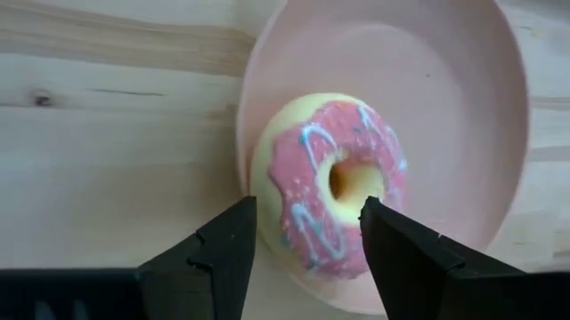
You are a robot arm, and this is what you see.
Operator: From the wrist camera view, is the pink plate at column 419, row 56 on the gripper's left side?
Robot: No.
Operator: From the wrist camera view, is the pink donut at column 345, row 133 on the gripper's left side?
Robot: No.
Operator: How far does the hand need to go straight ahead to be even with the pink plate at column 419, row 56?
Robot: 9.7 centimeters.
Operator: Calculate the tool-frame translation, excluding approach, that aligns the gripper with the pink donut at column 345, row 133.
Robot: Right 1.6 centimeters and up 2.3 centimeters.
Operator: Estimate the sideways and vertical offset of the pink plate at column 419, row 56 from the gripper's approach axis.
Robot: Right 7.3 centimeters and up 5.7 centimeters.
